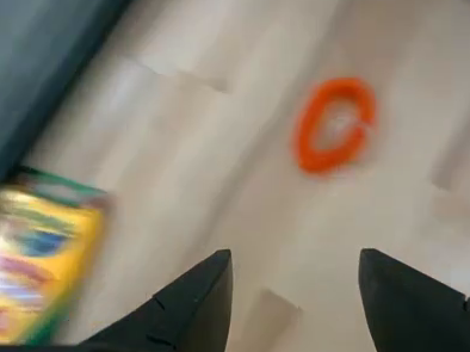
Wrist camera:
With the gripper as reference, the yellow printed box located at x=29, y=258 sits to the left.
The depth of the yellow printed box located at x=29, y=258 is 23.7cm.
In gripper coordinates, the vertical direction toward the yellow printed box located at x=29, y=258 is down.
